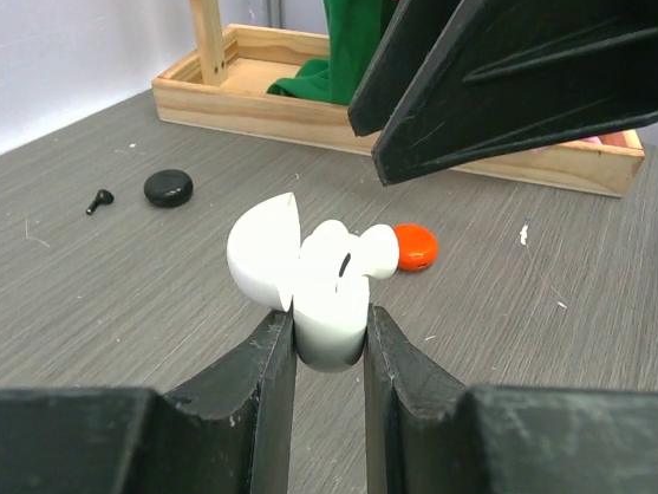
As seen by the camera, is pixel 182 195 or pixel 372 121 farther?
pixel 182 195

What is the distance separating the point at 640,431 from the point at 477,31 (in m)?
0.112

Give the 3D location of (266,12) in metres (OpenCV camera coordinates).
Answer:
(-0.115, -0.430, 0.858)

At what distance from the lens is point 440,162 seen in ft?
0.453

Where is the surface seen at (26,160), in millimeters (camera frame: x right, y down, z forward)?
(-350, -100, 536)

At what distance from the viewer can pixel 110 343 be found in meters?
0.349

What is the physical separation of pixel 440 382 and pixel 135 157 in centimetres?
53.7

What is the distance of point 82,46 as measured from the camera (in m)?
0.610

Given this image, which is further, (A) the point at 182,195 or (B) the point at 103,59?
(B) the point at 103,59

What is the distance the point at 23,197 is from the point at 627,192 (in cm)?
65.6

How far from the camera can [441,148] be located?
136 millimetres

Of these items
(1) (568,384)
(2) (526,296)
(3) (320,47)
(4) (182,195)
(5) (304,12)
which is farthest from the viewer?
(5) (304,12)

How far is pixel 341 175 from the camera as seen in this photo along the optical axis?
52.5cm

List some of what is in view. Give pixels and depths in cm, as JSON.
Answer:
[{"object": "orange-red round case", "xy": [414, 247], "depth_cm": 40.7}, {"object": "black round case", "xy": [168, 187], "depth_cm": 47.0}, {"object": "black earbud", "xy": [99, 200], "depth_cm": 47.2}, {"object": "white charging case", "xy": [329, 312], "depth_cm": 11.6}]

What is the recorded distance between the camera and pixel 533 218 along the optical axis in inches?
18.71

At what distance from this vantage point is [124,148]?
1.831 ft

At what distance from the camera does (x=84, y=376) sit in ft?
1.074

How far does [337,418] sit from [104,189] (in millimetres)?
356
